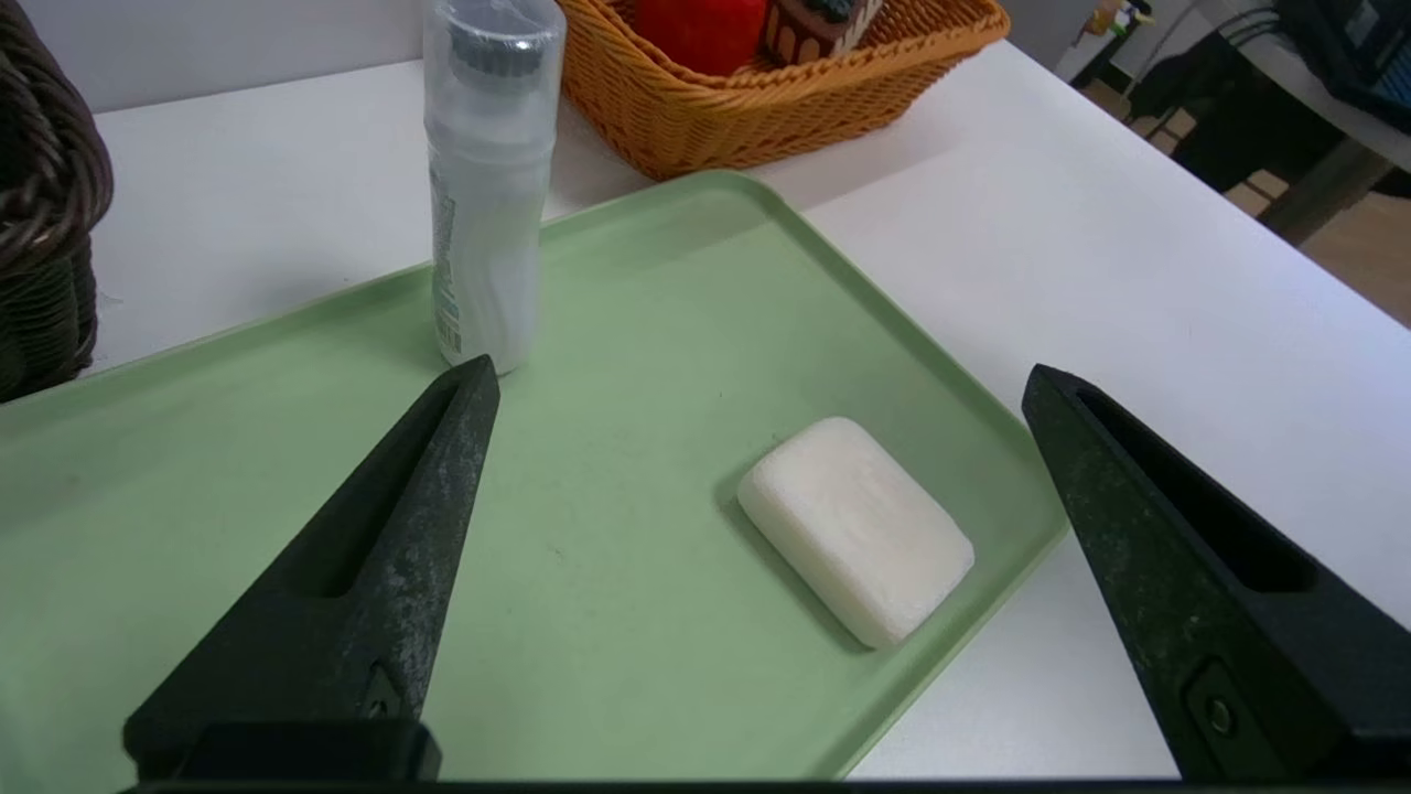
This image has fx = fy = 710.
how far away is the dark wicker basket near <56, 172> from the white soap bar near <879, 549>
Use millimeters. I get 283 mm.
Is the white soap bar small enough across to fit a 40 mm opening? No.
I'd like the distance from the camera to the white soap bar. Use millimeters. Close to 271 mm.
